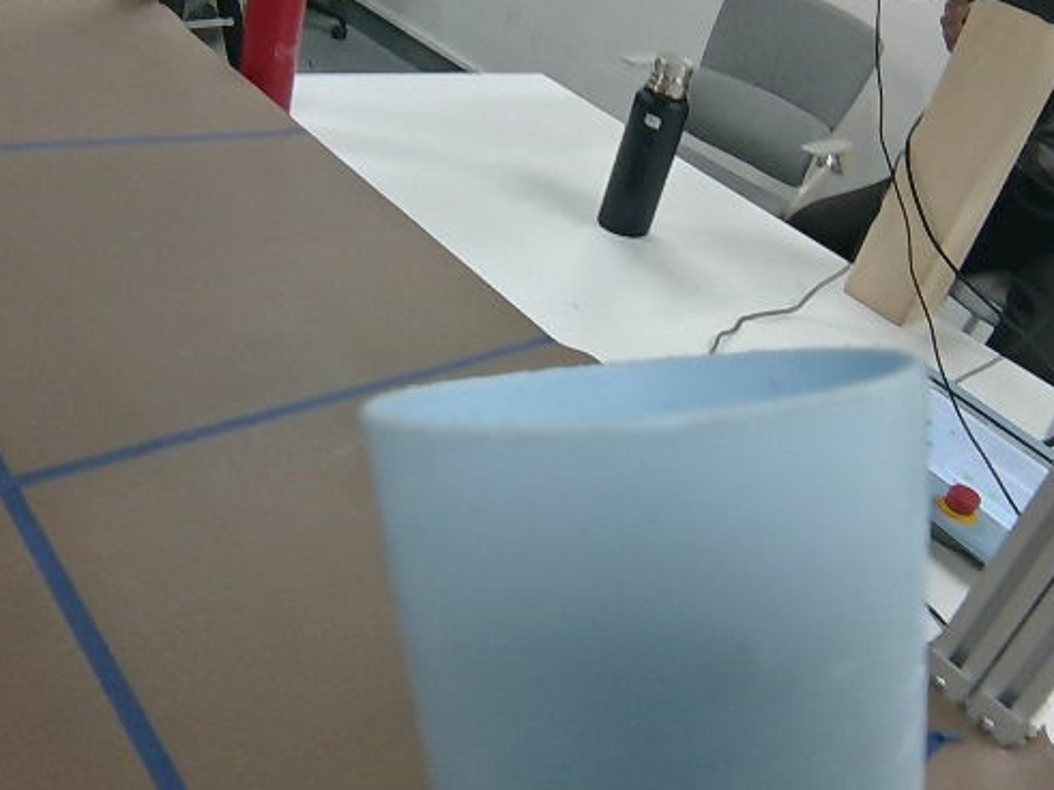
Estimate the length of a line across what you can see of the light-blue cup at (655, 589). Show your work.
True size ≈ 6.9 cm
Edge pixels: (393, 589), (921, 589)
Apparent size = 921 - 393 = 528 px
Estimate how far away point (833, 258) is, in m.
1.383
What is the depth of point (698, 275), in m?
1.221
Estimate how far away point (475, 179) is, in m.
1.291
